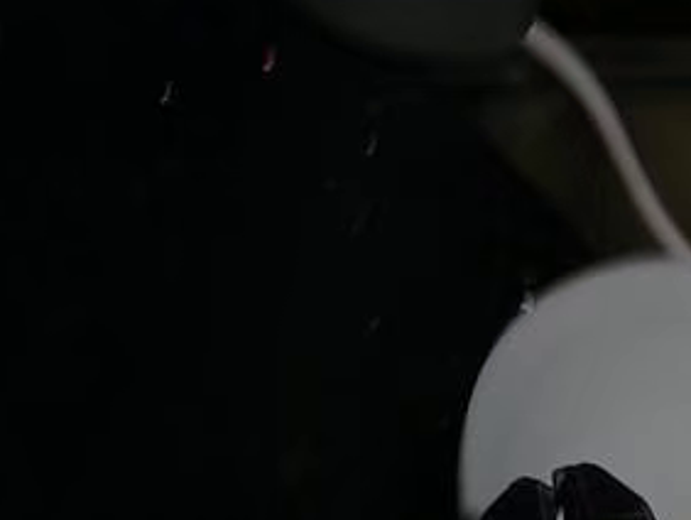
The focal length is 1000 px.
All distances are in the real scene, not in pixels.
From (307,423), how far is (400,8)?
175 millimetres

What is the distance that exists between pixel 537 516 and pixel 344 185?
20.6 centimetres

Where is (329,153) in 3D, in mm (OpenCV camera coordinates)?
(-4, -32, 303)

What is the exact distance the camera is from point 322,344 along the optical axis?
237mm

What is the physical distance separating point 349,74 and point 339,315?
4.80 inches

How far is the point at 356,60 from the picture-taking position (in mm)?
352

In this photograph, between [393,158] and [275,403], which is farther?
[393,158]

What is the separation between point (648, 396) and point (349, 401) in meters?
0.071

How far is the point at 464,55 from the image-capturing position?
14.26 inches

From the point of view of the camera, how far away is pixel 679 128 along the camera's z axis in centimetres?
47.0

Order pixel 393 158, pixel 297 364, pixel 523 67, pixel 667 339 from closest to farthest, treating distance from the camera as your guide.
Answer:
pixel 667 339 → pixel 297 364 → pixel 393 158 → pixel 523 67

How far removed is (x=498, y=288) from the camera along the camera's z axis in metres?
0.268

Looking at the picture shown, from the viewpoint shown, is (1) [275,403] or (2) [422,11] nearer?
(1) [275,403]

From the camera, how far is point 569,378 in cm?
16.8

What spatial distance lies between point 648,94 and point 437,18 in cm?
14.7

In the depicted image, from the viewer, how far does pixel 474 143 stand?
326mm

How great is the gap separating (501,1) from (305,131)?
97mm

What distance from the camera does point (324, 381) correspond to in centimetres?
22.8

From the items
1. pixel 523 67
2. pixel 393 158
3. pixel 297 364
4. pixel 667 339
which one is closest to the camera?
pixel 667 339

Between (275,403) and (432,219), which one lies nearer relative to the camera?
(275,403)

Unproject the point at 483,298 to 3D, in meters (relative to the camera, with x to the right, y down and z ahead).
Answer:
(0.037, 0.010, 0.264)

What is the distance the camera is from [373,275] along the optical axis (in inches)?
10.28

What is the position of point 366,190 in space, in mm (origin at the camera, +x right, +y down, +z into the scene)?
(6, -20, 291)
